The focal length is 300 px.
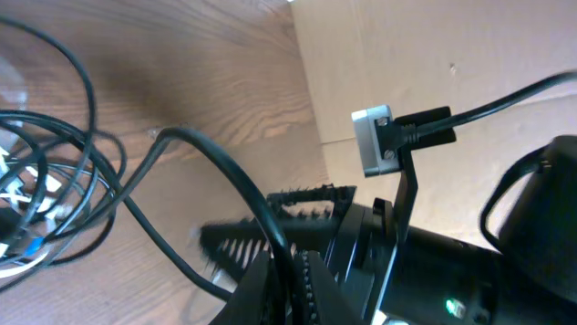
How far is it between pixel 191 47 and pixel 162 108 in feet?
0.429

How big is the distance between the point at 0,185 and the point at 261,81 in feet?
1.559

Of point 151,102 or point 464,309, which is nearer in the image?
point 464,309

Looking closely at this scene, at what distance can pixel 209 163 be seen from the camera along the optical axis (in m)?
0.479

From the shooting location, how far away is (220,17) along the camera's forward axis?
1.817ft

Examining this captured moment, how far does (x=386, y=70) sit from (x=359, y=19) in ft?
0.488

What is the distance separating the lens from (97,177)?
323 mm

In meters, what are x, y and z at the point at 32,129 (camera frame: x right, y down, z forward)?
(-0.248, -0.032, 0.284)

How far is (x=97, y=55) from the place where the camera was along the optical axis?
348 millimetres

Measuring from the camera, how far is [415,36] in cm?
70.3

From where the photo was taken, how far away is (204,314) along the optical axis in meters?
0.429

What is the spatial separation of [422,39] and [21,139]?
758mm

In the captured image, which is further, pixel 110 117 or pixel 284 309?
pixel 110 117

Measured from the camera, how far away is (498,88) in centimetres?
64.8

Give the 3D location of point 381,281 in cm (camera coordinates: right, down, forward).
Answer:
(4.6, 5.8, 14.4)

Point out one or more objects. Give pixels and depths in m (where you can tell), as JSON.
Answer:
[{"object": "black cable", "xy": [213, 153]}, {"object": "beige wall", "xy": [433, 53], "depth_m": 0.692}]

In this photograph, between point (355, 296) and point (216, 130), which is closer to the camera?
point (355, 296)

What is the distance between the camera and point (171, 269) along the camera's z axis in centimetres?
39.3
